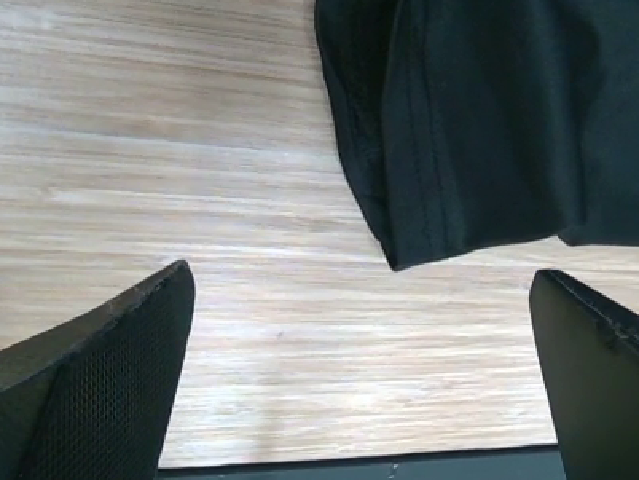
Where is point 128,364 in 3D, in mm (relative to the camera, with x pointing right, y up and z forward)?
(-33, -21, 113)

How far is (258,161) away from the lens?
7.63 inches

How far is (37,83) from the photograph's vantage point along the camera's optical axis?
0.171m

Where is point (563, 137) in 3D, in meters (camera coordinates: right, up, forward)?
(0.080, 0.033, 0.197)

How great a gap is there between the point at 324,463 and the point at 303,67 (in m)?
0.172

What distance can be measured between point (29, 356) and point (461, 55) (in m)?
0.140

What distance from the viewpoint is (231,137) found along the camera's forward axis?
0.188m

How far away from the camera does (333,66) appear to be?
17.9cm

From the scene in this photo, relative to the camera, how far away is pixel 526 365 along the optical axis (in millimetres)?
264

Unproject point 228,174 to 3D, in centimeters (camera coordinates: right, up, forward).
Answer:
(-2.7, 2.0, 19.4)

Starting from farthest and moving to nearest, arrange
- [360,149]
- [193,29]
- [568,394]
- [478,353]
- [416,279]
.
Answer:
[478,353] → [416,279] → [360,149] → [193,29] → [568,394]

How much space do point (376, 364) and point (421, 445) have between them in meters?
0.057

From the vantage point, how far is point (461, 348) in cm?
25.1

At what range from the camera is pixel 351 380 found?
25.0cm

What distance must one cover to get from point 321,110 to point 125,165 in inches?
2.34

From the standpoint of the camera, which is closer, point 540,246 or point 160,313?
point 160,313

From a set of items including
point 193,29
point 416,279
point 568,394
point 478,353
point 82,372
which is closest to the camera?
point 82,372

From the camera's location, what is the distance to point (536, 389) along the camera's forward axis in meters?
0.273

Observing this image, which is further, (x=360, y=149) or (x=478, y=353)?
(x=478, y=353)

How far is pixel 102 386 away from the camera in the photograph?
0.339 ft

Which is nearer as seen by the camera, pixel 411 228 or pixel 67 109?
pixel 67 109

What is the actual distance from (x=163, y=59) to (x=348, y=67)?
2.02 inches

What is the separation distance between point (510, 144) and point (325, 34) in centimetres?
7.0
